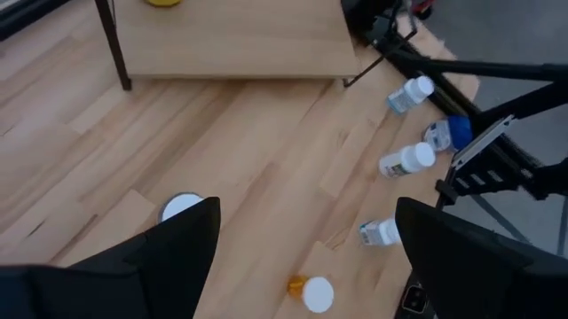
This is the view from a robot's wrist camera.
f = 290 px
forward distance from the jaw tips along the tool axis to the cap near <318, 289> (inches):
8
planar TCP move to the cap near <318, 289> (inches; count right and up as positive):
+1, -10
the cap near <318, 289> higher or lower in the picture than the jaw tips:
lower
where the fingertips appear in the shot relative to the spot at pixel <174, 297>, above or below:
above
